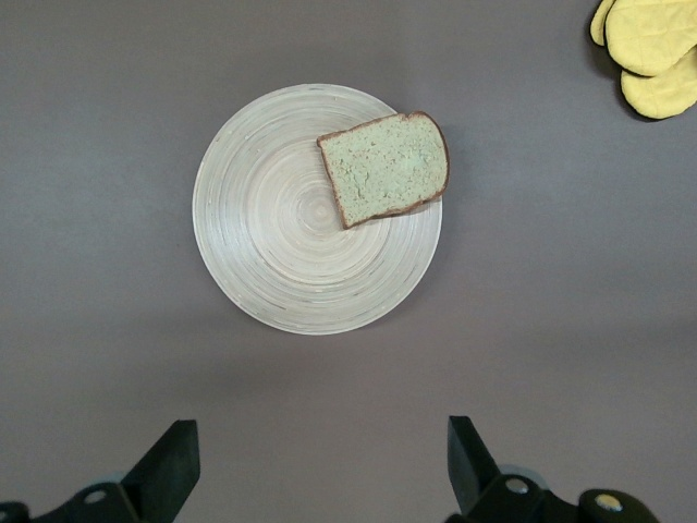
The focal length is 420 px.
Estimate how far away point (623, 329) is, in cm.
54.8
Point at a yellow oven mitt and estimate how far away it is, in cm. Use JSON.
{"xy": [655, 55], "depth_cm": 48.5}
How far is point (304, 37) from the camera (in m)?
0.527
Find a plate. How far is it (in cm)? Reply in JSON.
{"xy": [272, 240], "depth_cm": 54.1}
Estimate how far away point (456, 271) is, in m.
0.550
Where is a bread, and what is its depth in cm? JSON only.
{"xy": [384, 169], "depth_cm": 49.4}
